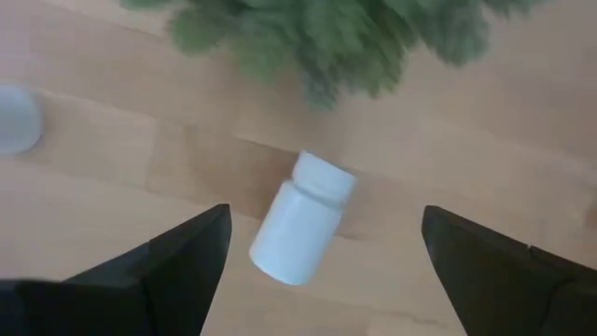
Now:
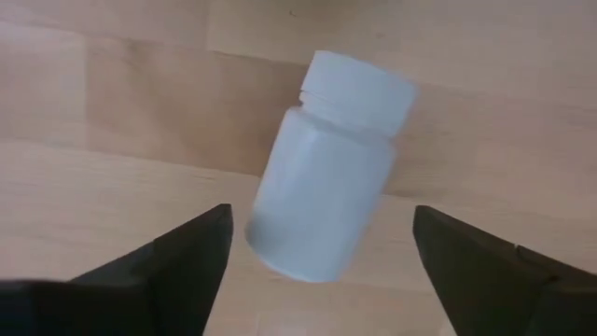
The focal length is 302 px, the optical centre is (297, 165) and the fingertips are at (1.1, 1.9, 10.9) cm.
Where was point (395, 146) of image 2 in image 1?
[343, 207]
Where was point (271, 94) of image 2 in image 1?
[271, 167]
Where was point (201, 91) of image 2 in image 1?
[227, 161]
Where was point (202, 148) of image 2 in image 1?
[223, 197]
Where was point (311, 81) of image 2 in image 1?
[299, 169]
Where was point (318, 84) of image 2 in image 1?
[304, 171]
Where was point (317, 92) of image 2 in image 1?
[303, 175]
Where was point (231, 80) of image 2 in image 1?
[247, 156]
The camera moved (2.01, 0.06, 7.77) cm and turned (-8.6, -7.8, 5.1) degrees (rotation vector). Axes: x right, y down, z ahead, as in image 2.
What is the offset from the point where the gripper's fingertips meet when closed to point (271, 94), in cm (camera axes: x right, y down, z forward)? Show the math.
Same point in image 1: (271, 167)
Lens distortion: small
With the camera's turn undone = (271, 167) rotated by (8.6, 7.8, -5.1) degrees = (310, 122)
Parallax in x = 310 − 271 = 39 px
Pixels from centre = 310 − 297 = 13 px
Depth = (focal length × move right − pixels from centre × move ahead) ÷ parallax = (302 × 2.01 − 13 × 7.77) ÷ 39 = (607.02 − 101.01) ÷ 39 = 506.01 ÷ 39 = 13.0 cm
Right of the camera = (x − centre x) × depth ÷ focal length = (271 − 297) × 13.0 ÷ 302 = -1.1 cm
Down from the camera = (y − centre y) × depth ÷ focal length = (94 − 165) × 13.0 ÷ 302 = -3.1 cm
From the fingertips = (right, down, depth) − fingertips = (-1.1, -3.1, 13.0) − (1.1, 1.9, 10.9) = (-2.2, -5.0, 2.1) cm
Between the fingers? no
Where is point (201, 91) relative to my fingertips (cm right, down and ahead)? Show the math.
Same point in image 1: (227, 161)
Lens distortion: small
With the camera's turn undone = (227, 161) rotated by (8.6, 7.8, -5.1) degrees = (267, 120)
Parallax in x = 267 − 201 = 66 px
Pixels from centre = 267 − 297 = -30 px
Depth = (focal length × move right − pixels from centre × move ahead) ÷ parallax = (302 × 2.01 − (-30) × 7.77) ÷ 66 = (607.02 − (-233.1)) ÷ 66 = 840.12 ÷ 66 = 12.7 cm
Right of the camera = (x − centre x) × depth ÷ focal length = (201 − 297) × 12.7 ÷ 302 = -4.0 cm
Down from the camera = (y − centre y) × depth ÷ focal length = (91 − 165) × 12.7 ÷ 302 = -3.1 cm
From the fingertips = (right, down, depth) − fingertips = (-4.0, -3.1, 12.7) − (1.1, 1.9, 10.9) = (-5.1, -5.0, 1.8) cm
Between the fingers? no
